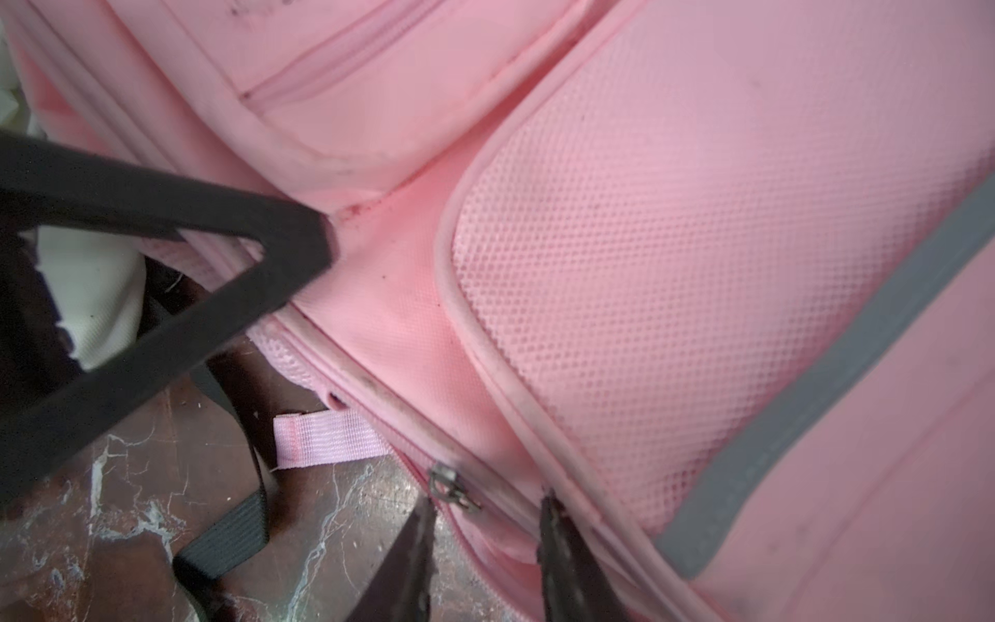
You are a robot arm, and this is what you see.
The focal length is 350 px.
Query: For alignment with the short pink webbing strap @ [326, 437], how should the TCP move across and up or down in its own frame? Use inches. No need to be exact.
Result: Shift 3in to the left and 2in down.
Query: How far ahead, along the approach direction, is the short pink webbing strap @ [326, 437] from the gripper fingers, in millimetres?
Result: Approx. 78mm.
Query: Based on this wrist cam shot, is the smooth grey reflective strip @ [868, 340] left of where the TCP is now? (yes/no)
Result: no
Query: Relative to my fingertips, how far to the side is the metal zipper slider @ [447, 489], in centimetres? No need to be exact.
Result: Something like 1cm to the left.
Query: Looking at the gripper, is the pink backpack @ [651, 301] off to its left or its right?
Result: Going by the photo, right.
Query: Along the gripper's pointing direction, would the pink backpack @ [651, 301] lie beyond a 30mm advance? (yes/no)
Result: no
